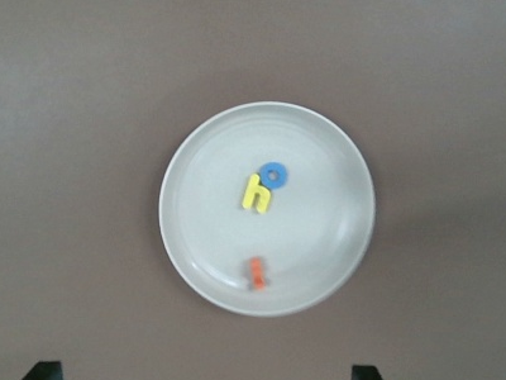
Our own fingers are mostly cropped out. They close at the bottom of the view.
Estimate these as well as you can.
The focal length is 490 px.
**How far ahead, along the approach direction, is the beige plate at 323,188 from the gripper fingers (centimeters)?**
30.8 cm or so.

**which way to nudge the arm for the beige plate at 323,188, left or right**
Right.

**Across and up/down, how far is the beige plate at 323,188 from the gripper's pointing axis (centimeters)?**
It's 8.9 cm right and 3.3 cm up.

